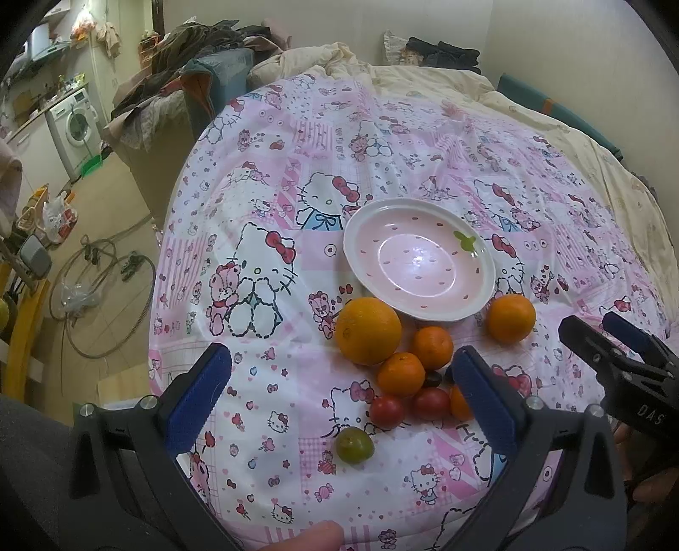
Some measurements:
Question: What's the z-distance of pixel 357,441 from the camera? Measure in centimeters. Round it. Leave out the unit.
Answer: 17

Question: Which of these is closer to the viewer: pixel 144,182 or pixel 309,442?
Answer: pixel 309,442

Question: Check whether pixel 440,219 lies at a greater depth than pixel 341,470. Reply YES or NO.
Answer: YES.

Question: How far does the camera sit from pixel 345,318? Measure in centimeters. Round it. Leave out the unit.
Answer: 23

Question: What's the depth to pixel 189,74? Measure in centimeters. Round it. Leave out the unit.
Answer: 30

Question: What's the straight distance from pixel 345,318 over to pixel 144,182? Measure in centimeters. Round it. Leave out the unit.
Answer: 87

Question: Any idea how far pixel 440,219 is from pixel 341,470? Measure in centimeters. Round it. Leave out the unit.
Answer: 34

